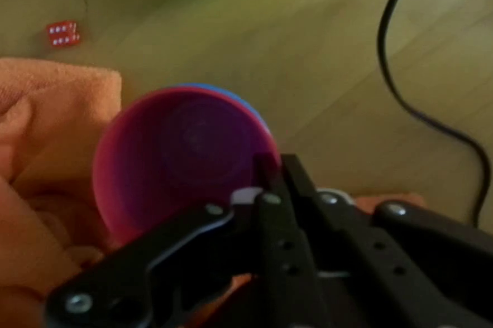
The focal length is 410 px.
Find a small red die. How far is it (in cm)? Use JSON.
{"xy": [63, 34], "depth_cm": 25.8}
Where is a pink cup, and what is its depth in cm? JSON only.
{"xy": [180, 145], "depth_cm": 21.2}
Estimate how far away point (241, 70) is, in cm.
26.9
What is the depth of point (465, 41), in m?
0.255
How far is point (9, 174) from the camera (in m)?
0.249
